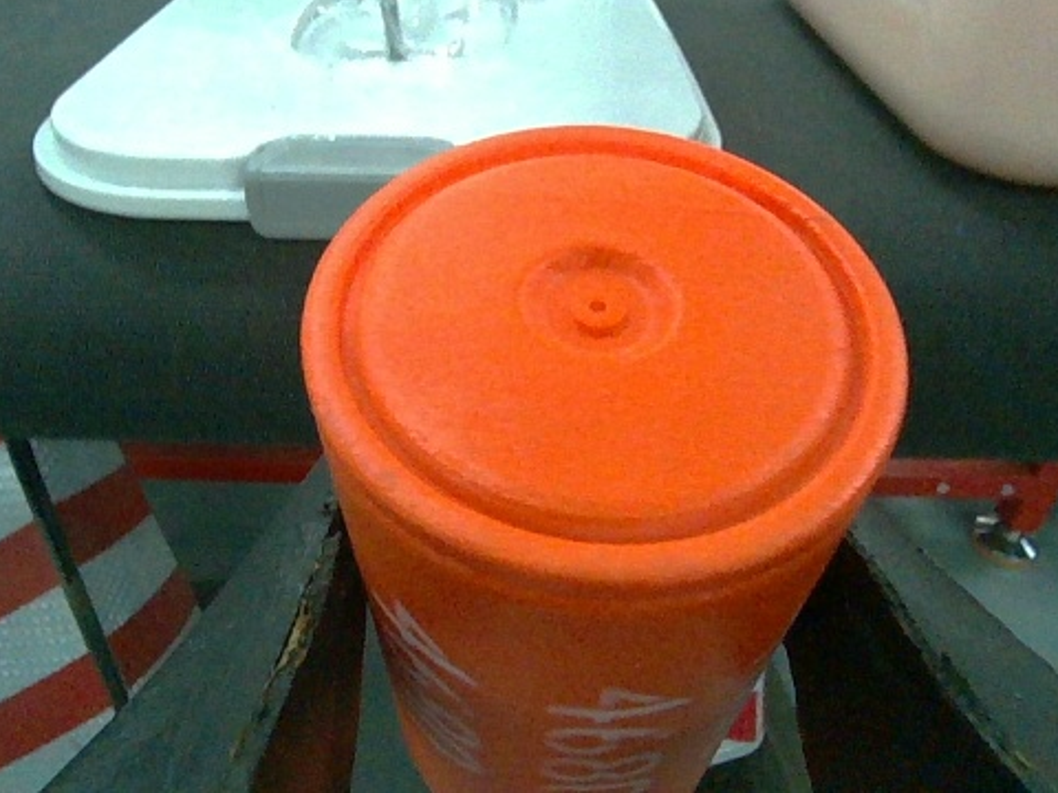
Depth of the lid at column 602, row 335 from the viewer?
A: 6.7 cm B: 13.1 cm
A
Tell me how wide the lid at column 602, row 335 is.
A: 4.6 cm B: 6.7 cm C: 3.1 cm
A
